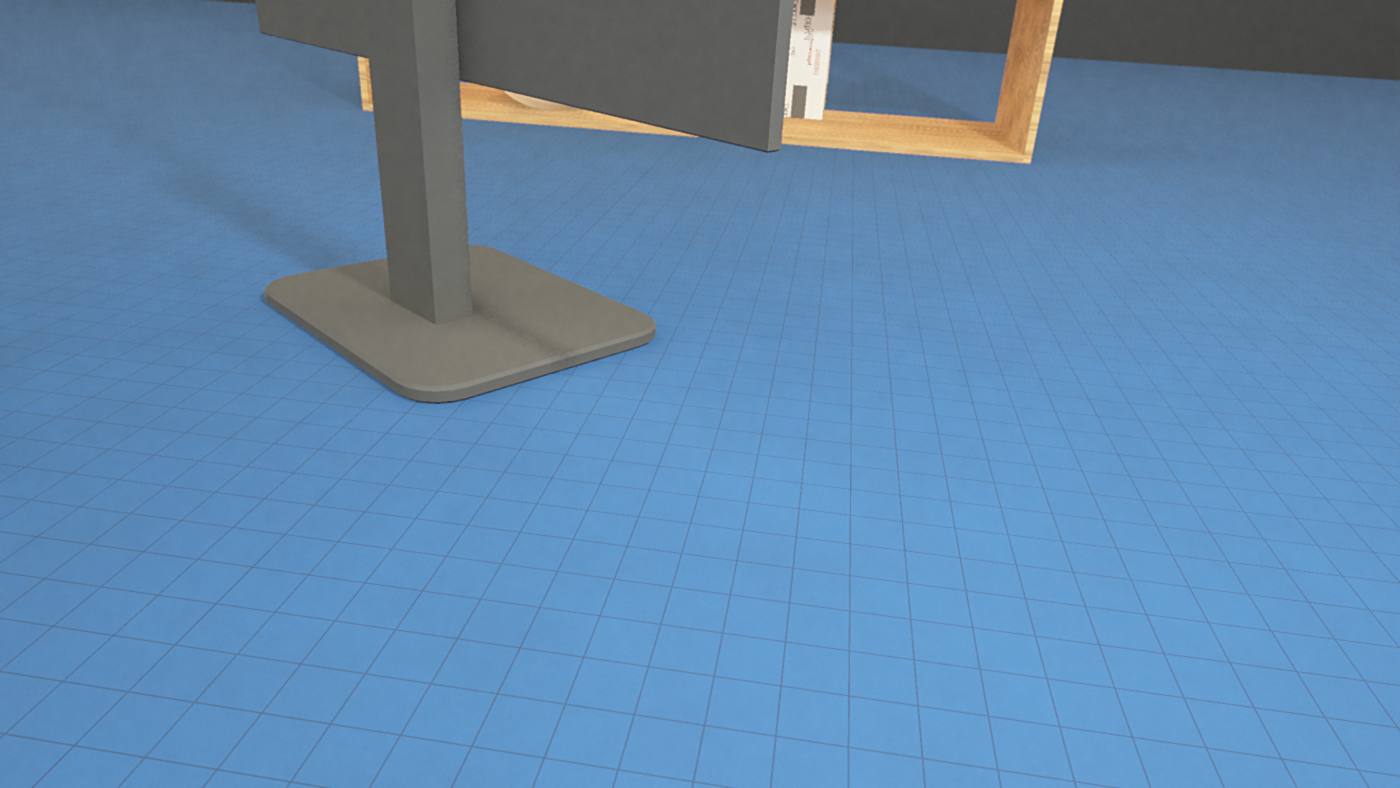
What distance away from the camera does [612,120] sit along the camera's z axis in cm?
125.6

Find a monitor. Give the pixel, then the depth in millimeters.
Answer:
(420, 154), 513 millimeters

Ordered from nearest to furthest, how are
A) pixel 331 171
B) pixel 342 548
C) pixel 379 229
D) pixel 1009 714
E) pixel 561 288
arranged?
pixel 1009 714, pixel 342 548, pixel 561 288, pixel 379 229, pixel 331 171

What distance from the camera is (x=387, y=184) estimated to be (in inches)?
21.67

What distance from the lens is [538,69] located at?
1.509 ft

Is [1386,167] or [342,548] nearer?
[342,548]

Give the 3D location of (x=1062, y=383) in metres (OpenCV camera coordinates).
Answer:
(0.213, -0.006, 0.548)

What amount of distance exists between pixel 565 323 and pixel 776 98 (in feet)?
0.801

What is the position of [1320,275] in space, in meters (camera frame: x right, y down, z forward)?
(0.522, -0.100, 0.784)

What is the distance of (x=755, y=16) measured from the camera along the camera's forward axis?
0.355 meters

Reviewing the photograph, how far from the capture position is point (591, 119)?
125.4 cm

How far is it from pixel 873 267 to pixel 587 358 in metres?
0.298

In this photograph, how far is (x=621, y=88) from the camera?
0.420 meters

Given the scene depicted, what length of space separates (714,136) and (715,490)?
153 mm

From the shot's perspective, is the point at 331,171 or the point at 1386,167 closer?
the point at 331,171

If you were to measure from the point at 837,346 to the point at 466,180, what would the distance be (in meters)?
0.511

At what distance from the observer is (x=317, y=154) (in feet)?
3.311

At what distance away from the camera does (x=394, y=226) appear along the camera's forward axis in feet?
1.831
